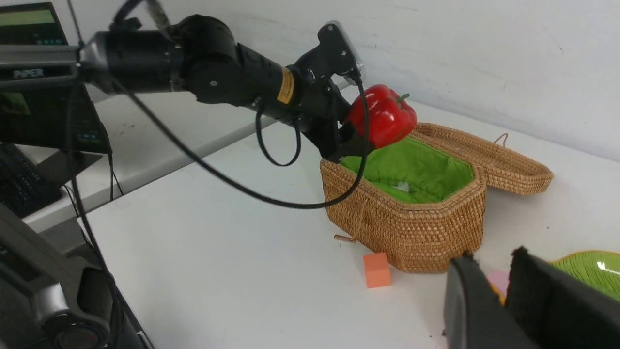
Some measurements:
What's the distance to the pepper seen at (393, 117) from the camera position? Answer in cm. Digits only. 55.2
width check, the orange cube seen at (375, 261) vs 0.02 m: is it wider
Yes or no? yes
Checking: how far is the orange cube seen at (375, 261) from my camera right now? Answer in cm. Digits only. 64.6
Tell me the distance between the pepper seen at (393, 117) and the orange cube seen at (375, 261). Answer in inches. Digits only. 8.6
